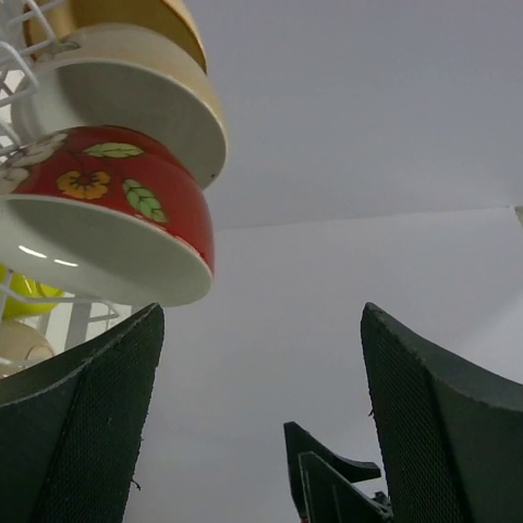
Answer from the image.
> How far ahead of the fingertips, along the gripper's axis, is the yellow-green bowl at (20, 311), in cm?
19.1
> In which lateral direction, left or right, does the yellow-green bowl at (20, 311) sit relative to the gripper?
left
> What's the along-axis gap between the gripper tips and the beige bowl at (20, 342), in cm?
14.4
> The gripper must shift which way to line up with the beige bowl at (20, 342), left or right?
left
